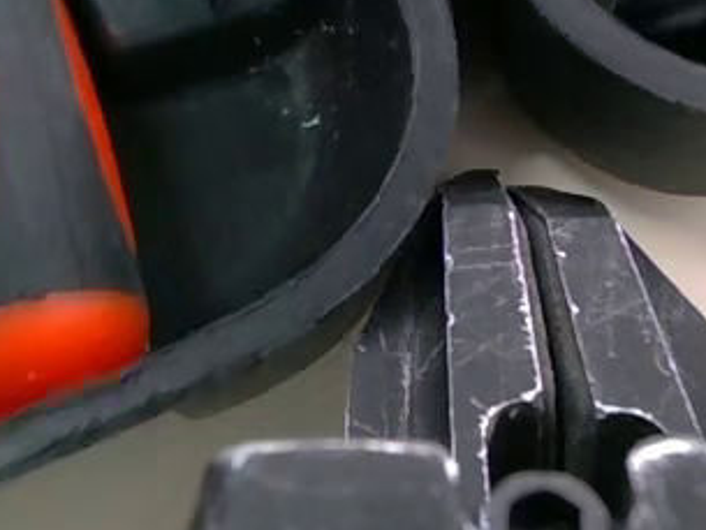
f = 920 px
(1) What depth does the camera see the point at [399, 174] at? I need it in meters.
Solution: About 0.078 meters.
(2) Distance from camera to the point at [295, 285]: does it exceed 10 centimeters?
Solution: No.
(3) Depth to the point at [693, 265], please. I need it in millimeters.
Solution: About 111 millimeters.
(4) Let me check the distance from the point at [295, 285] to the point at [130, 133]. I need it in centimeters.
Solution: About 4.7 centimeters.
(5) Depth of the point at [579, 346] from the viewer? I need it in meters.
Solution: About 0.066 meters.
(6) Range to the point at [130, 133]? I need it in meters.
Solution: About 0.114 meters.
